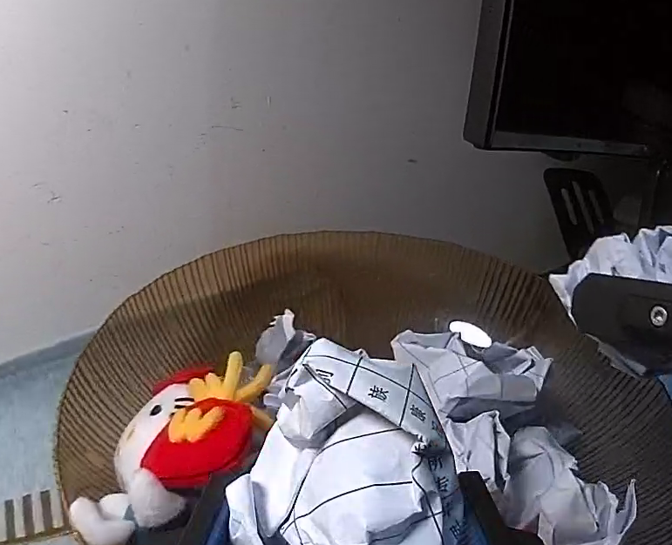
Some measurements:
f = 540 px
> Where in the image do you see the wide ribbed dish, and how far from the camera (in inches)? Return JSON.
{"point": [349, 279], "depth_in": 13.1}
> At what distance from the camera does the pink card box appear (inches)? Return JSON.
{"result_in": null}
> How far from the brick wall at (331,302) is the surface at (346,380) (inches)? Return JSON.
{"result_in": null}
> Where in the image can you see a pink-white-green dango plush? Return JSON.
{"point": null}
